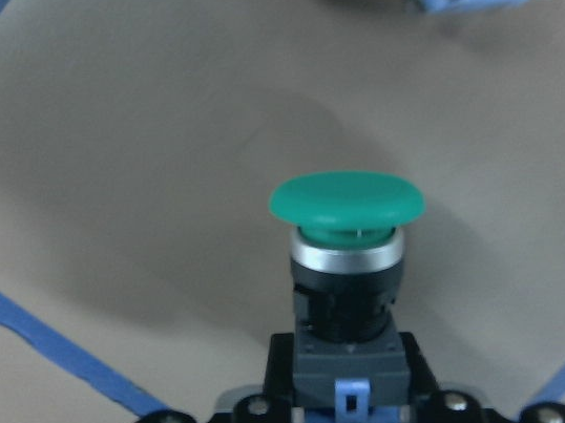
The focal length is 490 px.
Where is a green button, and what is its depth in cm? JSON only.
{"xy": [340, 208], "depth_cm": 12.6}
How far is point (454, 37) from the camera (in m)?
0.17
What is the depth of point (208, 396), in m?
0.19
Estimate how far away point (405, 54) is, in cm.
17.2
